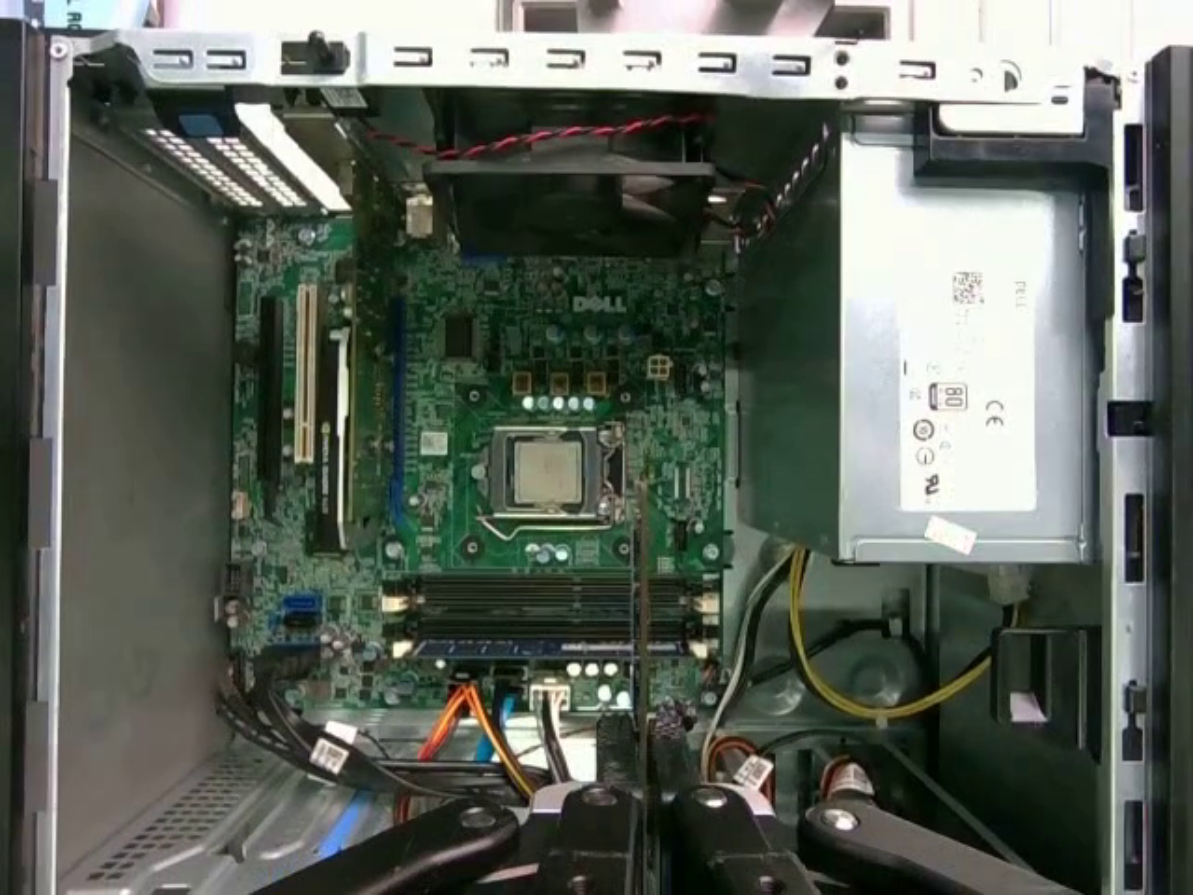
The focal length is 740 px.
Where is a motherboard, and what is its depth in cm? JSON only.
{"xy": [457, 424], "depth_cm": 36.6}
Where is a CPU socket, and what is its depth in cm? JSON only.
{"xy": [552, 474], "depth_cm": 36.1}
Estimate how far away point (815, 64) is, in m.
0.214
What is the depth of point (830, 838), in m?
0.103
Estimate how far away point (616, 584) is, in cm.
36.2
